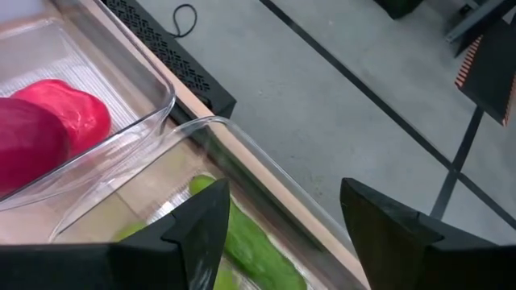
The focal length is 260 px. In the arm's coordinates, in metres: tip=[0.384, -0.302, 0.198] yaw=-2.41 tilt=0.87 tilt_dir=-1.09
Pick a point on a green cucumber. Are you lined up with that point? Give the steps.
Green cucumber: at (250, 250)
Spot straight below the gripper: (218, 245)
Gap right in the image ≈ 0.026 m
Gap up in the image ≈ -0.007 m
Image right, in the arm's axes = (cos(yaw), sin(yaw)) = (cos(-2.41), sin(-2.41)) = (-0.744, -0.668)
Image up, in the arm's axes = (-sin(yaw), cos(yaw)) = (0.668, -0.744)
Move = gap right * image right + gap up * image up = 0.026 * (-0.744, -0.668) + (-0.007) * (0.668, -0.744) = (-0.024, -0.012) m
Goal = tip + move = (0.384, -0.302) + (-0.024, -0.012) = (0.360, -0.314) m
Length of the move = sqrt((-0.024)^2 + (-0.012)^2) = 0.027 m
Lined up (within 0.02 m)? 0.027 >= 0.02, so no
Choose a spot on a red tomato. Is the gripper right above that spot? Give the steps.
Red tomato: at (77, 108)
Spot straight below the gripper: (218, 245)
Gap right in the image ≈ -0.140 m
Gap up in the image ≈ 0.099 m
Image right, in the arm's axes = (cos(yaw), sin(yaw)) = (cos(-2.41), sin(-2.41)) = (-0.744, -0.668)
Image up, in the arm's axes = (-sin(yaw), cos(yaw)) = (0.668, -0.744)
Move = gap right * image right + gap up * image up = -0.140 * (-0.744, -0.668) + 0.099 * (0.668, -0.744) = (0.170, 0.020) m
Goal = tip + move = (0.384, -0.302) + (0.170, 0.020) = (0.554, -0.282) m
Length of the move = sqrt(0.170^2 + 0.020^2) = 0.171 m
Lined up (within 0.02 m)? 0.171 >= 0.02, so no
